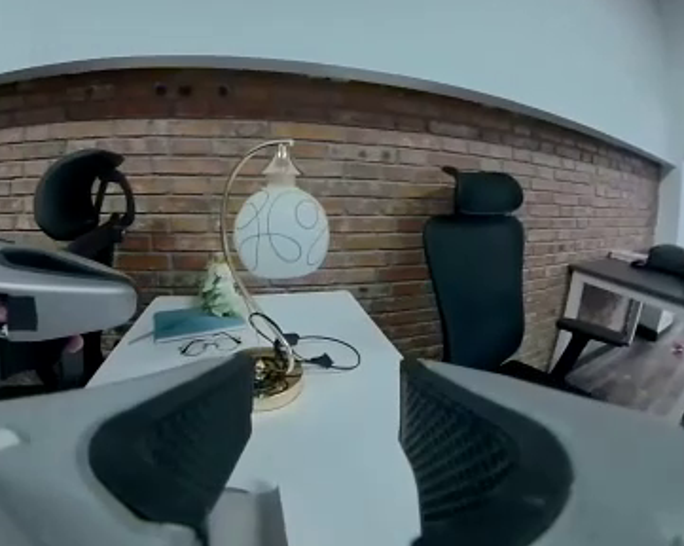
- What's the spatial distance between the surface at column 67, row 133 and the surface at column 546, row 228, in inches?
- 76.1 inches
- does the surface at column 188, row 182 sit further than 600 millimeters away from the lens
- yes
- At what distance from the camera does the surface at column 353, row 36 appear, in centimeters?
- 63.2 centimeters
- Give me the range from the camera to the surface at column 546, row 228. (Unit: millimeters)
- 1196 millimeters
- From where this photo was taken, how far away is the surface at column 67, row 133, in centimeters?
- 60.3 centimeters
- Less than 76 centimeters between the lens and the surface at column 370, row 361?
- yes
